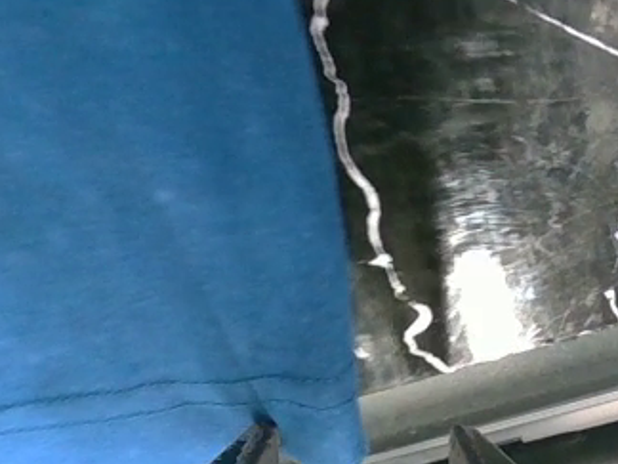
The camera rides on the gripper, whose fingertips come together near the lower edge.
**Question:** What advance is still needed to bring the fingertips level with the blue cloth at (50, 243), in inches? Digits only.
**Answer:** 0.2

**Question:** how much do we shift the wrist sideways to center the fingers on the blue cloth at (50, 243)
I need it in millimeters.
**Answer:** left: 48

